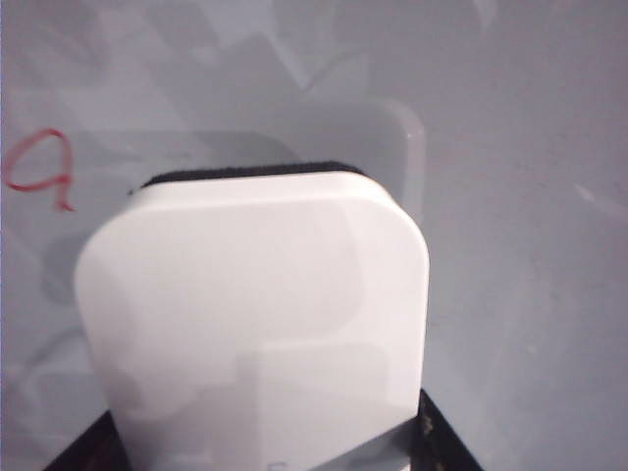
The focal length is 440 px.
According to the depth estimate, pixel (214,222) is 7.3 cm from the camera.
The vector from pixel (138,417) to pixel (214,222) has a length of 4.0 cm.
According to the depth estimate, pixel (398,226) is 7.5 cm from the camera.
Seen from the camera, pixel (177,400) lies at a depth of 8.3 cm.
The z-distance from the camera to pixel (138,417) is 8.3 cm.
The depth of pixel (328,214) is 7.4 cm.
